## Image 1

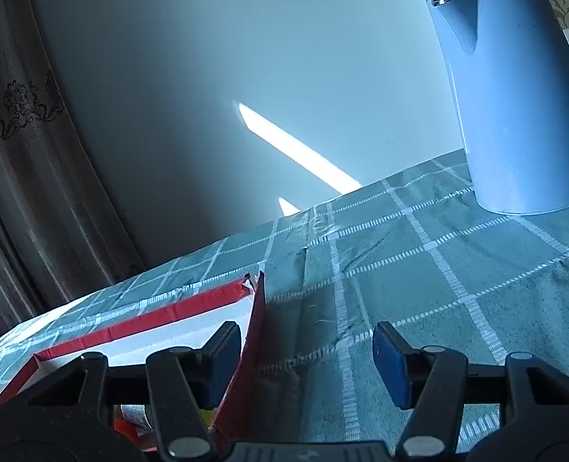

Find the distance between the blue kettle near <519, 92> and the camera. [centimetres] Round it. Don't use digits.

twenty-eight centimetres

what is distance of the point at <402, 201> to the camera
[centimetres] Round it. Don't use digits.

forty-nine centimetres

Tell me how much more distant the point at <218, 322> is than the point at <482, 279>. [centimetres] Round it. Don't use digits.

eleven centimetres

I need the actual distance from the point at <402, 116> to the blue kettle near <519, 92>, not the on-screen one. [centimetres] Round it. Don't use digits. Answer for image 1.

seventy centimetres

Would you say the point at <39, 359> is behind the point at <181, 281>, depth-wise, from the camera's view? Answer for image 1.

no

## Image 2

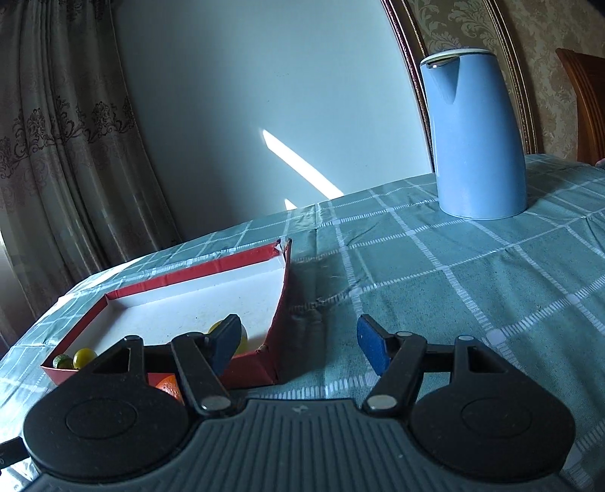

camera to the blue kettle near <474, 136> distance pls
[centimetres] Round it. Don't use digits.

twenty-eight centimetres

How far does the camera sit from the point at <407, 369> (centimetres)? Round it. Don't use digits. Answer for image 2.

seven centimetres

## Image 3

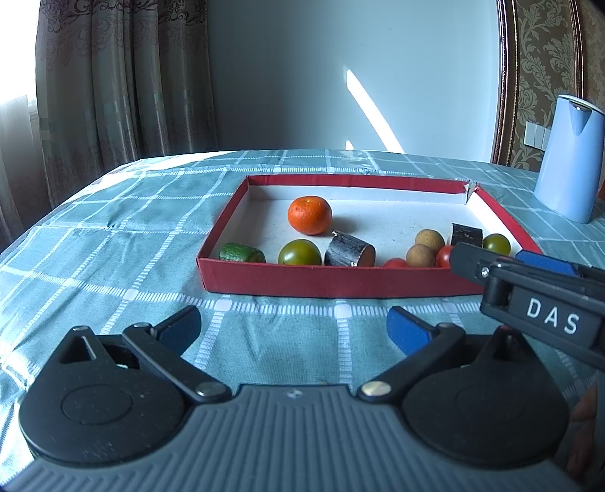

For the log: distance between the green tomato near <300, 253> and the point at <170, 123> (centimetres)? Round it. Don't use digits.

one hundred nine centimetres

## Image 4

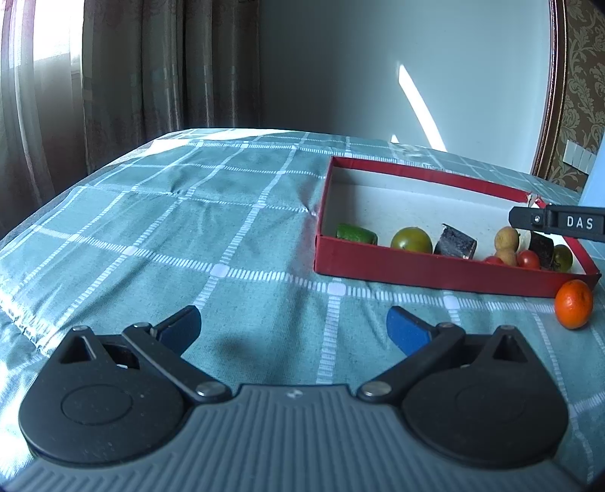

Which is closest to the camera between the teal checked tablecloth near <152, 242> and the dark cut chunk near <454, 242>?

the dark cut chunk

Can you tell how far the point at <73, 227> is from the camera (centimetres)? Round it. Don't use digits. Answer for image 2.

eighty centimetres

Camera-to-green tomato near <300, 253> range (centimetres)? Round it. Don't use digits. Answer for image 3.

twenty-two centimetres

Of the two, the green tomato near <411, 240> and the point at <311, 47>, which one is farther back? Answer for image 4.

the point at <311, 47>

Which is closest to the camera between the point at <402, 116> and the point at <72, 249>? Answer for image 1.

the point at <402, 116>

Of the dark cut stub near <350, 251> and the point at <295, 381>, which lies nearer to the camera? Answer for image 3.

the point at <295, 381>

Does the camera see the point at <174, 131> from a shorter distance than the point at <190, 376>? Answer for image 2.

no

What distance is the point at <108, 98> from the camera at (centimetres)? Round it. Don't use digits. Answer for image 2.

ninety-eight centimetres

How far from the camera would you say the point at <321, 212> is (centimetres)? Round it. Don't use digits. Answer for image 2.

fifty-four centimetres

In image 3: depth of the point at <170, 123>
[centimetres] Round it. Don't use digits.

one hundred three centimetres

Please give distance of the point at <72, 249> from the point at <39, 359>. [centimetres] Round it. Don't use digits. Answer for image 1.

ninety-three centimetres

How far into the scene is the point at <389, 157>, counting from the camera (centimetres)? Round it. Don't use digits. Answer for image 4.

forty-eight centimetres

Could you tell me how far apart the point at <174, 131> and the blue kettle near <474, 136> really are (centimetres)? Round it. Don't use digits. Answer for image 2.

one hundred twenty-four centimetres

